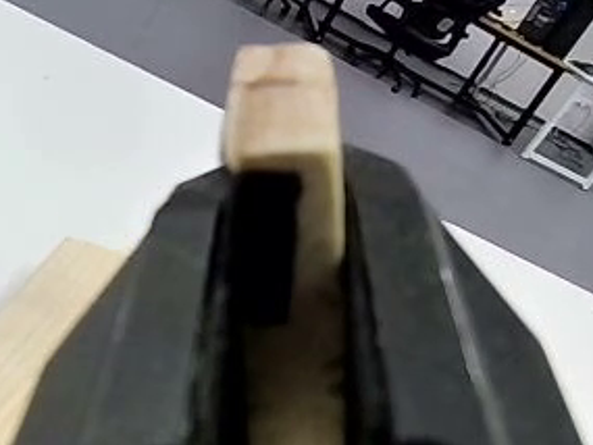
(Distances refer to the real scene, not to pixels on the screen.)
the spot at (59, 275) / the spot at (406, 196) distance:
19.2cm
the spot at (300, 165) distance to camera:
6.8cm
distance from camera to the spot at (59, 275):
23.5cm
